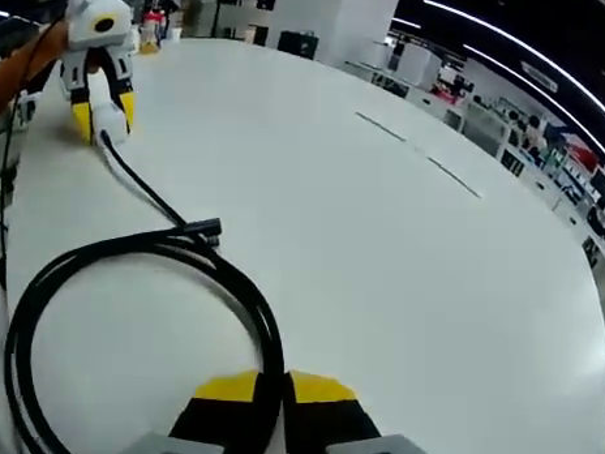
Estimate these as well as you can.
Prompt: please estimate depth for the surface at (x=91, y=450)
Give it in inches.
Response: 2.4 in.

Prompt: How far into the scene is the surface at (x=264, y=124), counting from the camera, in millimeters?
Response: 361 mm.

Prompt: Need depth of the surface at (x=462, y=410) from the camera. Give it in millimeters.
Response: 125 mm.

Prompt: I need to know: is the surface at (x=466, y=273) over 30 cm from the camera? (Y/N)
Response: N.

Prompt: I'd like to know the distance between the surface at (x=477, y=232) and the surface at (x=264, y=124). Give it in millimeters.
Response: 319 mm.

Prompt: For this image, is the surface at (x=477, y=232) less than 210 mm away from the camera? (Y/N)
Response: N.

